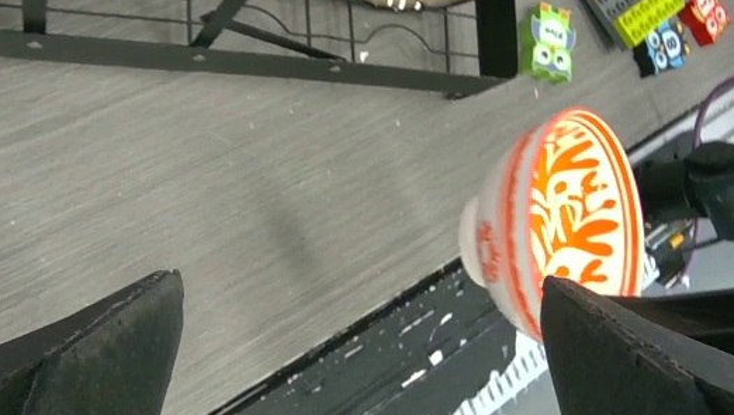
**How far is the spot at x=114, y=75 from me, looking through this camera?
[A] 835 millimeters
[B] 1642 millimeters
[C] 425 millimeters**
[C] 425 millimeters

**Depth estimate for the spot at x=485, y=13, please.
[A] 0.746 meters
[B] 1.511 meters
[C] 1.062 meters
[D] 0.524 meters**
[D] 0.524 meters

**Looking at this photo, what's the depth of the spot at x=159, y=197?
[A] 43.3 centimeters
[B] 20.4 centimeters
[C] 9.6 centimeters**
[A] 43.3 centimeters

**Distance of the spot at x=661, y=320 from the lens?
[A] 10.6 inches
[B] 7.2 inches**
[A] 10.6 inches

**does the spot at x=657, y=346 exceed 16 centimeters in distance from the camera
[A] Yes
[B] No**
[B] No

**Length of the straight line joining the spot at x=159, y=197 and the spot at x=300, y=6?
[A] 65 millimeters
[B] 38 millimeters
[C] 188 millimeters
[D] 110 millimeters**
[C] 188 millimeters

